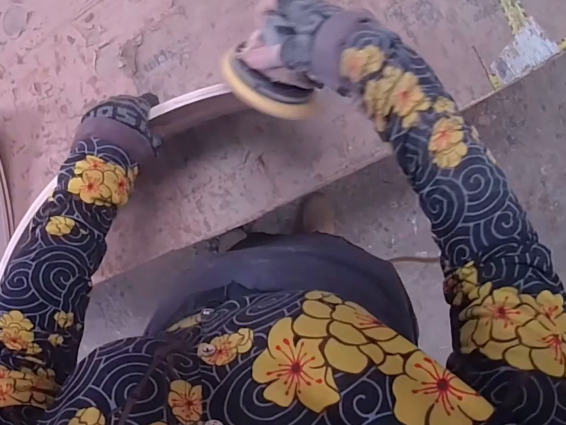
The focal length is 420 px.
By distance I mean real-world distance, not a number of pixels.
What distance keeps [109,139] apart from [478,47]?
57.4cm

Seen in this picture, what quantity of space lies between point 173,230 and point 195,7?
367 millimetres

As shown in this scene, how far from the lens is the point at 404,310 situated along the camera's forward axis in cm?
50.0

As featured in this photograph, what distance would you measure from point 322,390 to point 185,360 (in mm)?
112

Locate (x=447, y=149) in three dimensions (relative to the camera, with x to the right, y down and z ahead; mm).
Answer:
(144, -50, 336)

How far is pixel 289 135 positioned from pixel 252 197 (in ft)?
0.360

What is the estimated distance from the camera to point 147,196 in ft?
2.130

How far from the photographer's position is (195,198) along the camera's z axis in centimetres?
63.7

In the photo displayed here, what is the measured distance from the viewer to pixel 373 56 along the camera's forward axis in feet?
1.085

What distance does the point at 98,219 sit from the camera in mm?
397

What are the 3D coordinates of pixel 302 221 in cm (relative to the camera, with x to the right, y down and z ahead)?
(6.7, 2.8, 140.6)

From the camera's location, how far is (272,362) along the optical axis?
266mm

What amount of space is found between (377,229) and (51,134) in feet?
3.599

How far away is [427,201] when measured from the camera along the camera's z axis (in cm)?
36.4

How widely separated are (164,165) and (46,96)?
0.265 metres

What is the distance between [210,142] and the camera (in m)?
0.631

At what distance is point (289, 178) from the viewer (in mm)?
627

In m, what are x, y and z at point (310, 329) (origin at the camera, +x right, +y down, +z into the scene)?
(0.021, 0.077, 0.272)
